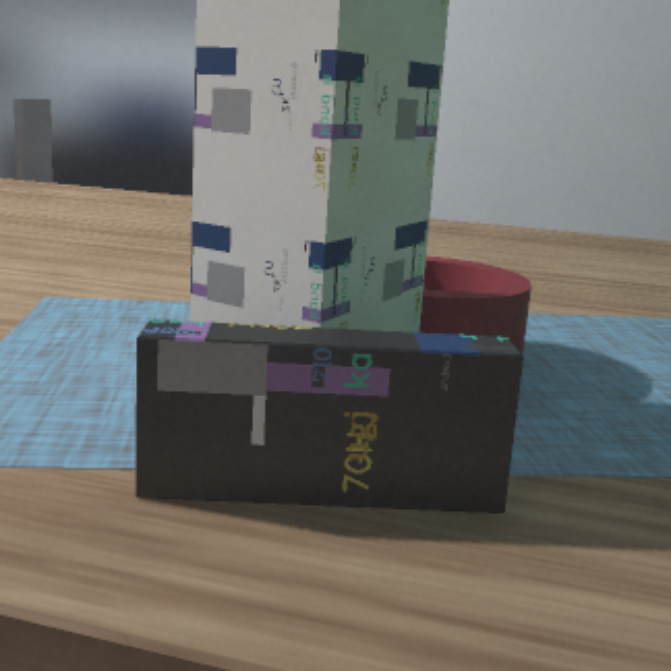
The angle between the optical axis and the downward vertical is 73 deg.
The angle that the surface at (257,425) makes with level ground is 90 deg.
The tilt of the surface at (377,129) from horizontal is 90 deg.
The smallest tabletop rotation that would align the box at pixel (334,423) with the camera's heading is 87 deg.
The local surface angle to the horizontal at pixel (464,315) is 90 deg.
